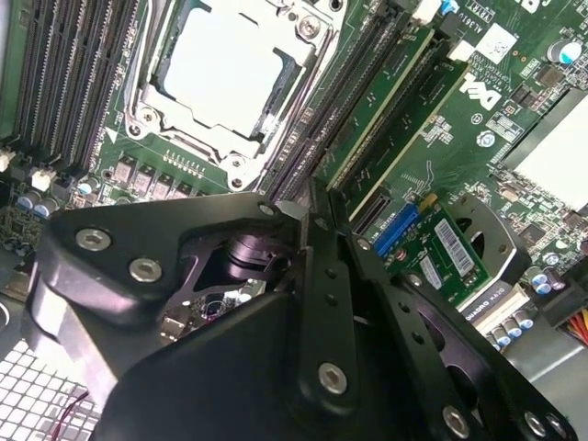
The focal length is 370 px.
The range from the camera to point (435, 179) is 7 in.
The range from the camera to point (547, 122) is 6 in.
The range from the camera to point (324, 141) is 7 in.
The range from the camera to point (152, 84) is 6 in.
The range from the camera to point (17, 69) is 6 in.
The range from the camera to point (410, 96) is 6 in.
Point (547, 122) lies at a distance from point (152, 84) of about 7 in.
